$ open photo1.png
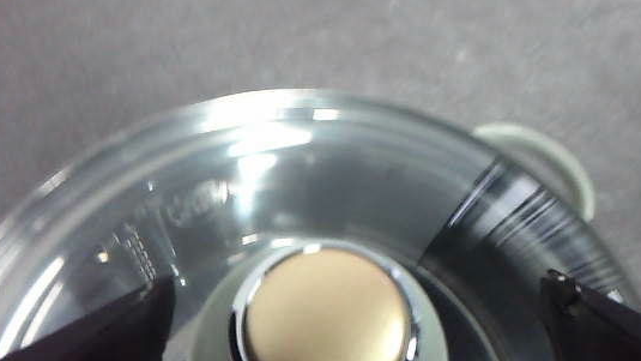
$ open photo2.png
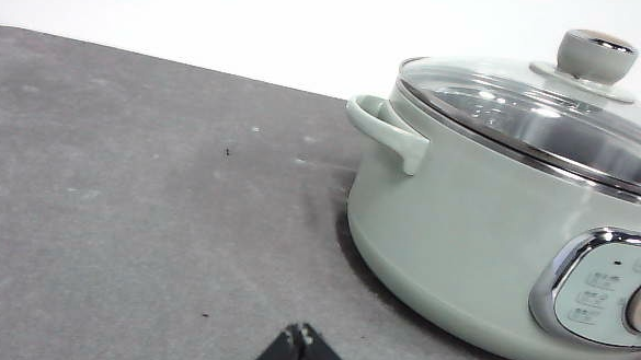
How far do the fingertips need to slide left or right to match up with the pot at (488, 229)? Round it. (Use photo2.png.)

11 centimetres right

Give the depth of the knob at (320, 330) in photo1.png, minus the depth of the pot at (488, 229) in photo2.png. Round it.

-16 centimetres

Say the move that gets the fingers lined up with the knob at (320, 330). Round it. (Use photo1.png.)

1 centimetre left; 0 centimetres down

